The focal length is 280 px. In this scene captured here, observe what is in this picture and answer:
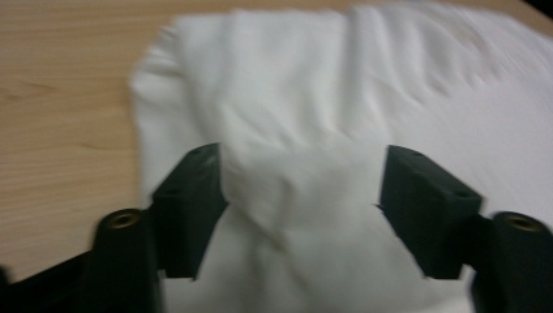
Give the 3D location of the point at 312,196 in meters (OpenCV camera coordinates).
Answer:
(0.021, 0.023, 0.164)

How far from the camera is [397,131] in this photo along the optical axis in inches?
8.05

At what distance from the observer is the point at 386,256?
0.154 metres

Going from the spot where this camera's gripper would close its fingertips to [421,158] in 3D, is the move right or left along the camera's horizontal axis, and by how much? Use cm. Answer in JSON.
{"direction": "right", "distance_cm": 3.8}

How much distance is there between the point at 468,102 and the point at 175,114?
241mm

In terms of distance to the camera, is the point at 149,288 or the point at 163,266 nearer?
the point at 149,288

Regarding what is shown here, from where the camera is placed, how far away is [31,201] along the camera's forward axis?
0.139 metres

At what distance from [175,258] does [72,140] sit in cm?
13.4

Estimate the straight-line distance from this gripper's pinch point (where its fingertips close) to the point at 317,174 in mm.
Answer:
58

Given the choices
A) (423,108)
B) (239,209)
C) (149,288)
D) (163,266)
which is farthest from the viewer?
(423,108)

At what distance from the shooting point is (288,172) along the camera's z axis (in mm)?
166

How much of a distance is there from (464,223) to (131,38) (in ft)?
0.833

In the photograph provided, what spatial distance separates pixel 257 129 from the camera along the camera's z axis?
7.06 inches

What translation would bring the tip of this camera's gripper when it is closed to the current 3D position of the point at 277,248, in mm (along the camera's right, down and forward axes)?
(-9, 40, 34)

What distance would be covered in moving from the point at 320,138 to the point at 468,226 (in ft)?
0.386

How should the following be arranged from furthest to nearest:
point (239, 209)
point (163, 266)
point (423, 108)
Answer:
point (423, 108) → point (239, 209) → point (163, 266)

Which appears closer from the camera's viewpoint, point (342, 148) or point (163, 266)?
point (163, 266)

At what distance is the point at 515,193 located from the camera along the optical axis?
0.193m

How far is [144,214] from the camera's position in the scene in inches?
2.71

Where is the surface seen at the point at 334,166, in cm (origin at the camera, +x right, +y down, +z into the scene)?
(3.5, 0.6, 17.4)

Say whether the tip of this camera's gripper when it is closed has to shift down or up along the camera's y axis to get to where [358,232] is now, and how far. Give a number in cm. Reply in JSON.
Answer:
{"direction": "down", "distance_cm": 3.5}

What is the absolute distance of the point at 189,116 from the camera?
18.8cm

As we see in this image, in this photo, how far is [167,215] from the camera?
70 millimetres

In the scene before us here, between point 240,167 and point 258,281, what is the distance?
2.44 inches

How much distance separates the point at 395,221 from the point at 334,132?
0.102 metres

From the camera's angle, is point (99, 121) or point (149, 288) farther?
point (99, 121)

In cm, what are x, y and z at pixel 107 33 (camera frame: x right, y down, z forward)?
(-13.6, -10.0, 22.6)
